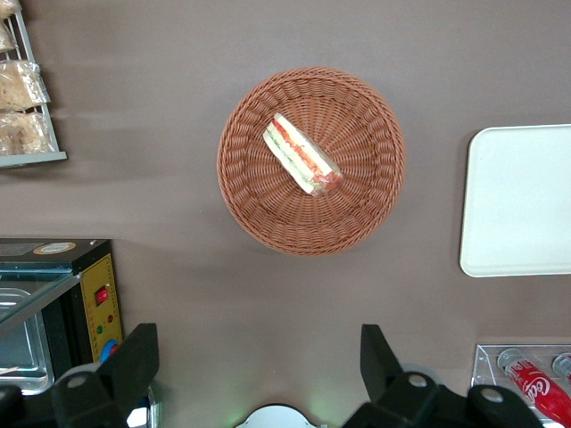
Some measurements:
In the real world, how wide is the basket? 29.3 centimetres.
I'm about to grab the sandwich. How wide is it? 5.6 centimetres.
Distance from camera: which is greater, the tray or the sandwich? The tray.
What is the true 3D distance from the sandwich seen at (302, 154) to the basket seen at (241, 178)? 13.6 centimetres.
